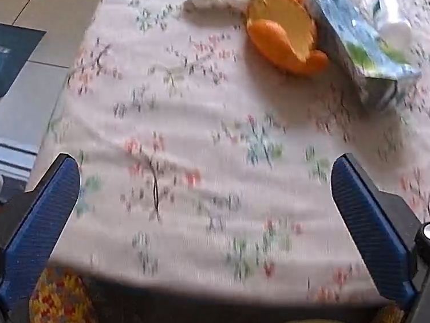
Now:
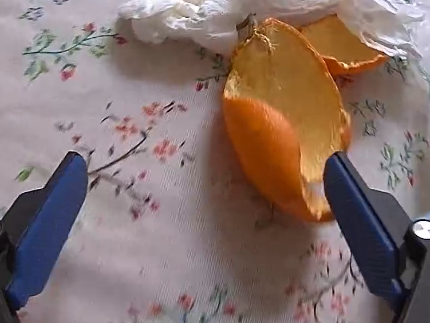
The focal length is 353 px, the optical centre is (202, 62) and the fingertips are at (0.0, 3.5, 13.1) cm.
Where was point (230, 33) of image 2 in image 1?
out of view
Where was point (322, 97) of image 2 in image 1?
[299, 19]
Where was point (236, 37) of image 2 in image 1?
[249, 1]
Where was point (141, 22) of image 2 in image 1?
out of view
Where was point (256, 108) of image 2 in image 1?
[266, 22]
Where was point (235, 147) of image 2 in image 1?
[260, 44]
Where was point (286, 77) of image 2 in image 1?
[277, 14]
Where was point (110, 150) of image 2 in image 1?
[195, 57]
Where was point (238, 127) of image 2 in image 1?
[259, 32]
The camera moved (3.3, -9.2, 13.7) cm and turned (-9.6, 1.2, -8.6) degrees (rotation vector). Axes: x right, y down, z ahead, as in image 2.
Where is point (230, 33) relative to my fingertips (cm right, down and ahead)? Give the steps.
Same point in image 1: out of view, so can't triangulate
Depth by eye ≈ 18.1 cm
Right of the camera = (x - centre x) × depth / focal length = (230 - 202) × 18.1 / 353 = 1.4 cm
Down from the camera = (y - centre y) × depth / focal length = (33 - 62) × 18.1 / 353 = -1.5 cm
From the fingertips = (right, down, depth) - fingertips = (1.4, -1.5, 18.1) - (0.0, 3.5, 13.1) = (1.4, -5.0, 5.0) cm
Between the fingers? no
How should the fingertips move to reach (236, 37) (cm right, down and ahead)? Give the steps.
Same point in image 1: (249, 1)
Lens distortion: small
Corrected for the turn = (249, 1) rotated by (9.6, -1.2, 8.6) degrees = (257, -54)
Shift in y = -54 - 37 = -91 px
Pixels from centre = -54 - 62 = -116 px
Depth = (focal length × move down - pixels from centre × move ahead) / shift = (353 × (-9.2) - (-116) × 13.7) / (-91) = (-3247.6 - (-1589.2)) / (-91) = -1658.4 / (-91) = 18.2 cm
Right of the camera = (x - centre x) × depth / focal length = (236 - 202) × 18.2 / 353 = 1.8 cm
Down from the camera = (y - centre y) × depth / focal length = (37 - 62) × 18.2 / 353 = -1.3 cm
From the fingertips = (right, down, depth) - fingertips = (1.8, -1.3, 18.2) - (0.0, 3.5, 13.1) = (1.8, -4.8, 5.1) cm
Between the fingers? no
